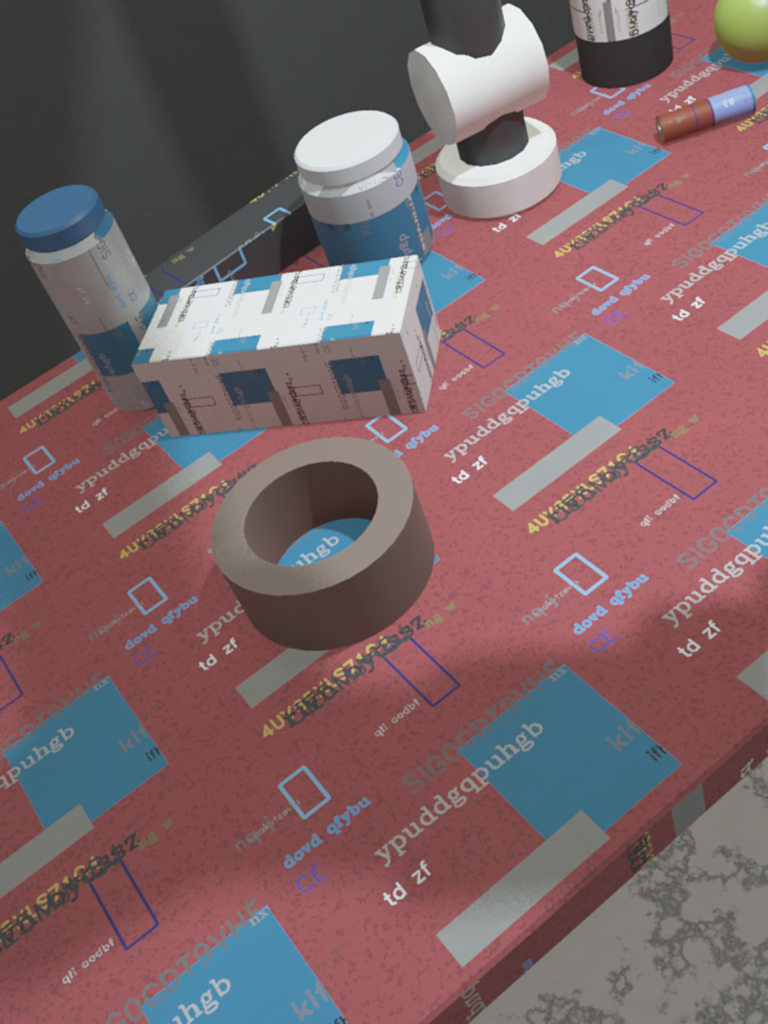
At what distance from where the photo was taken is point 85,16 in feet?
3.40

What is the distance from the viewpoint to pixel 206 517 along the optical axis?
0.70 metres

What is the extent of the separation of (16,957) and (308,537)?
26.8cm

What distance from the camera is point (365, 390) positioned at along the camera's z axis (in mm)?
706

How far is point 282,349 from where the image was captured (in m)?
0.69

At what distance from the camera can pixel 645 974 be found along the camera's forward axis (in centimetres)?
124.2

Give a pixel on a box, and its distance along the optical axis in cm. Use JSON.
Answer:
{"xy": [292, 348], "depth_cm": 69.0}

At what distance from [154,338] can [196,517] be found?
4.88 inches

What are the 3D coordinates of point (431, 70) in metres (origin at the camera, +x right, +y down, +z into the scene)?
(0.032, -0.302, 0.773)

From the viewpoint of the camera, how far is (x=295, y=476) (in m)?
0.64

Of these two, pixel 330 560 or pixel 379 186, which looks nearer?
pixel 330 560

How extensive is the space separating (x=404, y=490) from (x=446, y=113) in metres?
0.33

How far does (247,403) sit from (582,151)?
0.35 meters

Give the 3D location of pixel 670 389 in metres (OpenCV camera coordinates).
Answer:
(0.169, -0.072, 0.666)

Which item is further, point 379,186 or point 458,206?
point 458,206

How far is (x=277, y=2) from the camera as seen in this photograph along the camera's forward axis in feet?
3.72

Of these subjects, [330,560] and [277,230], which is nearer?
[330,560]

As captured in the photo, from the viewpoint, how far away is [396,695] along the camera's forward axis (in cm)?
57.0
